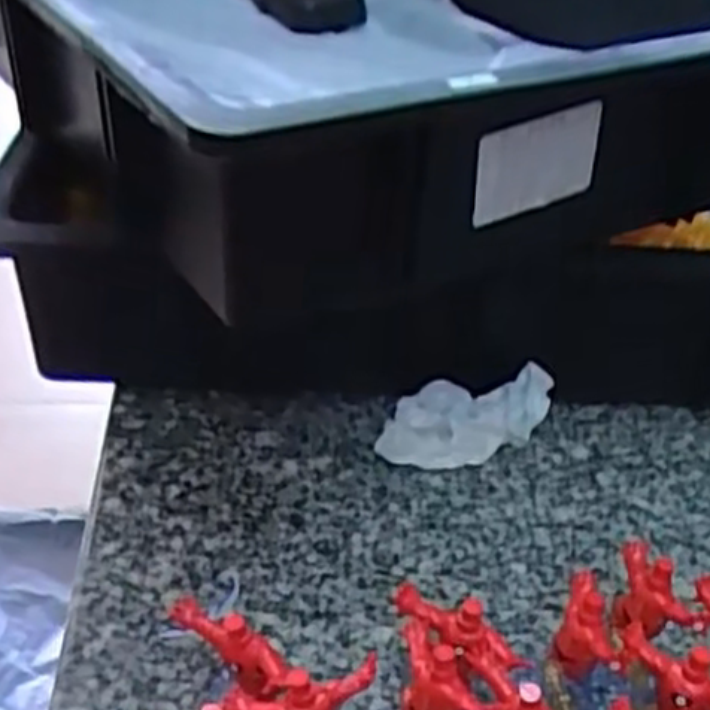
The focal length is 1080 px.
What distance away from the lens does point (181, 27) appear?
2.092 feet

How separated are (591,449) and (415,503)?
0.098 metres

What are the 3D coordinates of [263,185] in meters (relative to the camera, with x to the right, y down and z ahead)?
(-0.030, -0.055, 0.355)

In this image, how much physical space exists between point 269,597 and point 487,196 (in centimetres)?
18.0

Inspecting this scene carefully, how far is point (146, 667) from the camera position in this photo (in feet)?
1.296

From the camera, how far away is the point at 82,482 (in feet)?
5.160

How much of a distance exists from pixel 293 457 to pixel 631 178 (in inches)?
7.60

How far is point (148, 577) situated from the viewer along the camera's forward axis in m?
0.431

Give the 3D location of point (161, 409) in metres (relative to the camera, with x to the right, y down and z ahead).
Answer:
(-0.093, 0.026, 0.521)

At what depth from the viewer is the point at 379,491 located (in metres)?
0.484

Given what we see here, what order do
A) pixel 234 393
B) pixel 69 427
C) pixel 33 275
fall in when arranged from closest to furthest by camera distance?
1. pixel 33 275
2. pixel 234 393
3. pixel 69 427

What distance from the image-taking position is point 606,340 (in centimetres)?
51.4

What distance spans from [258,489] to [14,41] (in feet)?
0.756

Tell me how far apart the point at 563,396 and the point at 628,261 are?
0.272 ft

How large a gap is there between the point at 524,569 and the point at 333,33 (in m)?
0.390

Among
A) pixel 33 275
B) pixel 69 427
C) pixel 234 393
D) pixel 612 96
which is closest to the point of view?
pixel 612 96

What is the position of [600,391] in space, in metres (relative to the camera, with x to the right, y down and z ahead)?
(0.122, 0.018, 0.540)

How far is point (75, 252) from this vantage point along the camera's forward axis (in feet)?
1.497

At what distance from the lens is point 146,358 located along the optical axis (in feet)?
1.633

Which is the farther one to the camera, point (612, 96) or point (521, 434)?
point (521, 434)

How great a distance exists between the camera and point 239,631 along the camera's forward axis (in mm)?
350

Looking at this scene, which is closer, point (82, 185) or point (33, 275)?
point (33, 275)
